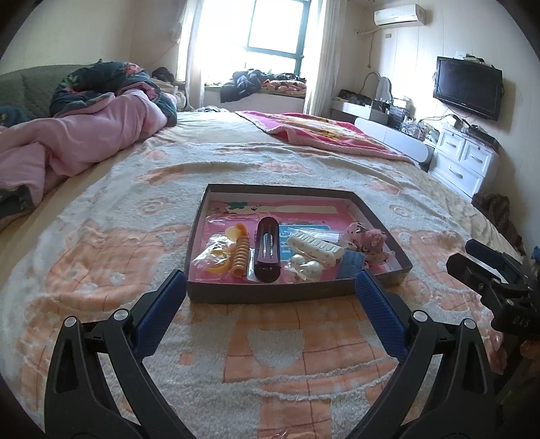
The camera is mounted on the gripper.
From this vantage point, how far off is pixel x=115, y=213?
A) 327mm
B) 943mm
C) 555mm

A

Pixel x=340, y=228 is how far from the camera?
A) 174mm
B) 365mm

B

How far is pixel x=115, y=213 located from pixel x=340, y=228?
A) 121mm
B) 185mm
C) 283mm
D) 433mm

D

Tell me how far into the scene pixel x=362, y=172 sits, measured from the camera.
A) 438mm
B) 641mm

B

